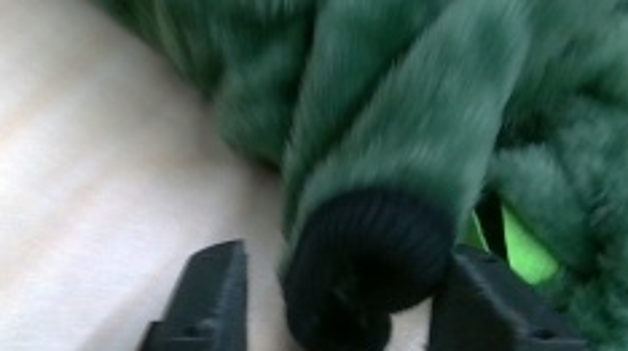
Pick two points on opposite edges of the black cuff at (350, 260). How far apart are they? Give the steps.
Real size ~ 2.3 cm
Edge pixels: (304, 226), (411, 306)
Apparent size = sqrt((411 - 304)**2 + (306 - 226)**2) = 134 px
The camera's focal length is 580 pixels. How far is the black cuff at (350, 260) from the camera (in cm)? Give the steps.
Depth = focal length * real size / apparent size = 580 * 2.3 / 134 = 10.0 cm
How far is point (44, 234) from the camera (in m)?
0.141
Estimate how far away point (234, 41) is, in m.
0.138
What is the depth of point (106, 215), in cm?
14.5
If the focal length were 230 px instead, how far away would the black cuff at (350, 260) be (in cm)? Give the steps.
Depth = focal length * real size / apparent size = 230 * 2.3 / 134 = 3.9 cm
